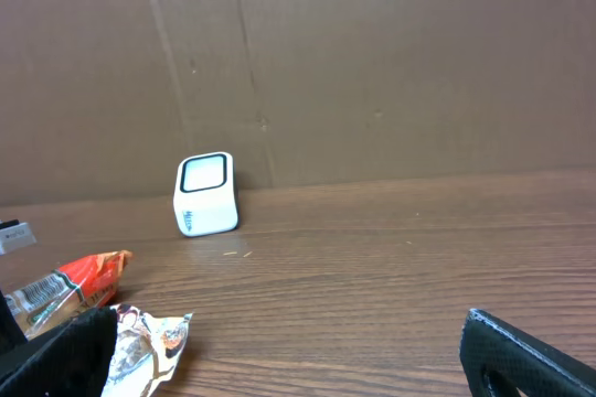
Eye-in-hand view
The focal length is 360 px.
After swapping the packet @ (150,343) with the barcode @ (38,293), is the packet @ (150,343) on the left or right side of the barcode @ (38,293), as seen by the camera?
left
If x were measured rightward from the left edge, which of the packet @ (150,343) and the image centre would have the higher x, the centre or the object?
the centre
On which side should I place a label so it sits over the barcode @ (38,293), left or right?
left
